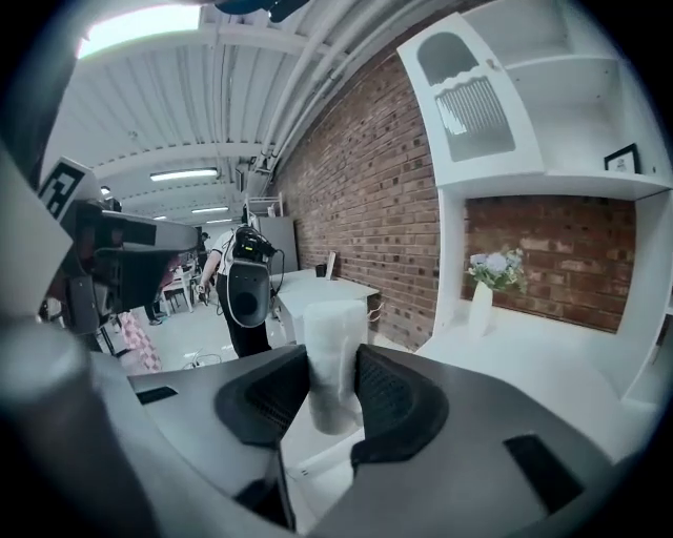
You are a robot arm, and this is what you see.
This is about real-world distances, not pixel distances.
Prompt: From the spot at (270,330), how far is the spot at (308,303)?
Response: 129.1 cm

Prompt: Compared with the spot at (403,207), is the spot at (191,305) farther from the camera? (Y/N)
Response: Y

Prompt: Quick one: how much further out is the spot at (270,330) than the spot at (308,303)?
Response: 92.8 cm

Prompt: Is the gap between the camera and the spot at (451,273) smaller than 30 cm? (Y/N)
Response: N

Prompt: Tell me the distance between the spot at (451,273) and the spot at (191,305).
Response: 400.4 cm

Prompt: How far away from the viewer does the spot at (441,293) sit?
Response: 45.7 cm

